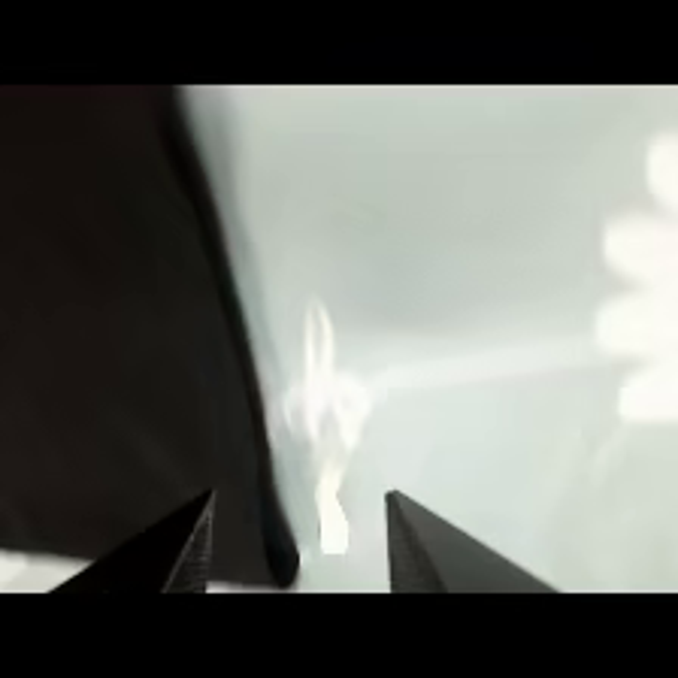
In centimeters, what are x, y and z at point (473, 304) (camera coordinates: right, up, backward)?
(5.3, 2.1, -20.3)

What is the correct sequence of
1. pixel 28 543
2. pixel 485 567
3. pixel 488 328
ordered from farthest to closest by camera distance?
pixel 28 543
pixel 488 328
pixel 485 567

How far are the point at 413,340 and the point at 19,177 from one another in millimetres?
150

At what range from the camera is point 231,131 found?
0.21 m

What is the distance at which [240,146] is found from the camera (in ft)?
0.68

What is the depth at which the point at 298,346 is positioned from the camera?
0.23 metres

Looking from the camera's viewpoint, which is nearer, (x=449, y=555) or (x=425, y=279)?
(x=449, y=555)

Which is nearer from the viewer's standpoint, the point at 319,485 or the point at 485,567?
the point at 485,567

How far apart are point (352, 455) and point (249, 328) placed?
0.189ft

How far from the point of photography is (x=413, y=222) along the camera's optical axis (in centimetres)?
19.8

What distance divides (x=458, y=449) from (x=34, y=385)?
0.18 metres

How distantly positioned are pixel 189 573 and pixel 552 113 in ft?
0.47

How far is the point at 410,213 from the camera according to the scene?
197 millimetres

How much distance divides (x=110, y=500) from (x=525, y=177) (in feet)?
0.72

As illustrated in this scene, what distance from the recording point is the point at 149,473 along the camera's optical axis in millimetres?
292

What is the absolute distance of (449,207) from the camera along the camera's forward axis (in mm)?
192

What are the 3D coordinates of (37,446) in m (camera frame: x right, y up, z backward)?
(-0.116, -0.031, -0.313)

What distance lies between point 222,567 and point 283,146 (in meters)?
0.18

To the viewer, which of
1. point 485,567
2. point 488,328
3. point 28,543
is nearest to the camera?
point 485,567

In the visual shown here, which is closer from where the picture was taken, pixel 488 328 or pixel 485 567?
pixel 485 567

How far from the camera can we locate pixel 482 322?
0.20m

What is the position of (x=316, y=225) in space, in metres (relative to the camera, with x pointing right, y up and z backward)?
(0.007, 0.046, -0.210)

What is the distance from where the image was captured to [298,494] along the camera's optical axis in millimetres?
263
